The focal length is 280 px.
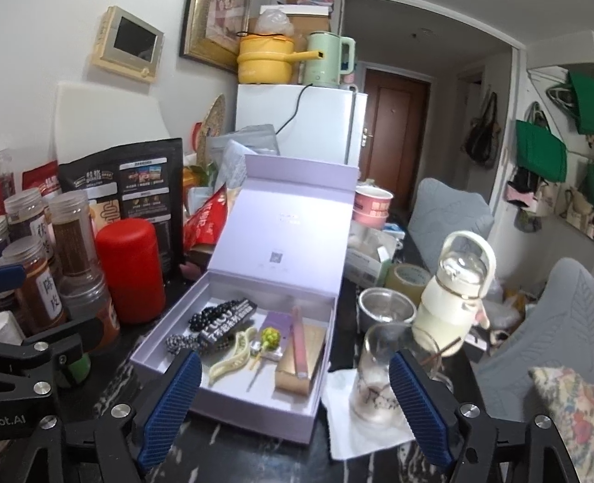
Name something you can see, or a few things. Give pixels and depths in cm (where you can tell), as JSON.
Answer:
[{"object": "cream handled bottle", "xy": [453, 300], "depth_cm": 34.7}, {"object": "clear glass mug", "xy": [378, 374]}, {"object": "white napkin", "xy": [361, 429], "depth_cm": 27.1}]

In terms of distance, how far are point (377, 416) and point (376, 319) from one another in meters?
0.152

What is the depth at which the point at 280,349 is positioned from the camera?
1.196 feet

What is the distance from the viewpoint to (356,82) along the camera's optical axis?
3.353 meters

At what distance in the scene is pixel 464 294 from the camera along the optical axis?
340 millimetres

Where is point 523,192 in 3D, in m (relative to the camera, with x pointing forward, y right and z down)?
(1.385, 1.460, -0.366)

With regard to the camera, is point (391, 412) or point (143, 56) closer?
point (391, 412)

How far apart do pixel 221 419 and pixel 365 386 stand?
166mm

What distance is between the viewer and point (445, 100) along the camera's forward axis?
2817 mm

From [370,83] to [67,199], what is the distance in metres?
3.925

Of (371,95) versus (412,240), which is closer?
(412,240)

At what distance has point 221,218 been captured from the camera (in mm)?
522

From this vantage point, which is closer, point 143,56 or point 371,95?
point 143,56

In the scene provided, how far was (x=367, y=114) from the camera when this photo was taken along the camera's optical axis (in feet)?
11.541

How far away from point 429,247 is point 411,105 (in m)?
3.353

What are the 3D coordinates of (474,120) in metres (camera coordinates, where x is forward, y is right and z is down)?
(1.886, 1.480, -1.067)

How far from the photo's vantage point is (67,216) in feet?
0.857

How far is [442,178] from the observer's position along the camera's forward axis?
2.877m
